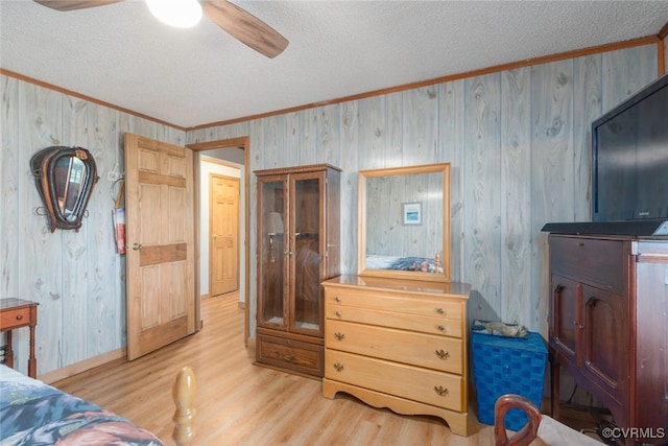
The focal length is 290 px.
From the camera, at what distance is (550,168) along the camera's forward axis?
80.0 inches

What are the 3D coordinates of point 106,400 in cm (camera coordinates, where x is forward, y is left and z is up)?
(214, 165, -129)

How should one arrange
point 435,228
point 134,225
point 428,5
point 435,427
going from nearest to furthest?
1. point 428,5
2. point 435,427
3. point 435,228
4. point 134,225

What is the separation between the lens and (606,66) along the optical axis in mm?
1918

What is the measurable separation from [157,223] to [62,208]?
2.50ft

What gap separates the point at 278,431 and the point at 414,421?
88 cm

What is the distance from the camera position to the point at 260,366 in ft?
8.79

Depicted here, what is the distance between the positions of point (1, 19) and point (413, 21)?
2285 millimetres

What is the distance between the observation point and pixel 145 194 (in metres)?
2.95

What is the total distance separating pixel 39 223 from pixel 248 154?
1820mm

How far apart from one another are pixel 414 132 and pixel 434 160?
291 millimetres

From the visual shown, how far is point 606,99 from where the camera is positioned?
1.92 meters

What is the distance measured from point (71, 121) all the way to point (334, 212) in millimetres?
2418

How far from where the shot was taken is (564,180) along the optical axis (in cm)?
200

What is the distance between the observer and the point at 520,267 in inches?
82.5

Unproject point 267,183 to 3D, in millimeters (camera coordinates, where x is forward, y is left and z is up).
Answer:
(2676, 603, 361)

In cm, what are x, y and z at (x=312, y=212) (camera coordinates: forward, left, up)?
(253, 18, 9)

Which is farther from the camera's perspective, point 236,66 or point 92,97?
point 92,97

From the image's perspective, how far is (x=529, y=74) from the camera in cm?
209

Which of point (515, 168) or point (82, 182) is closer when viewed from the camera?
point (515, 168)

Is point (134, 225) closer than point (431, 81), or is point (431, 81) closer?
point (431, 81)

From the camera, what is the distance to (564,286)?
1675mm

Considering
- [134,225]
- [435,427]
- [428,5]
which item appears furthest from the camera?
[134,225]
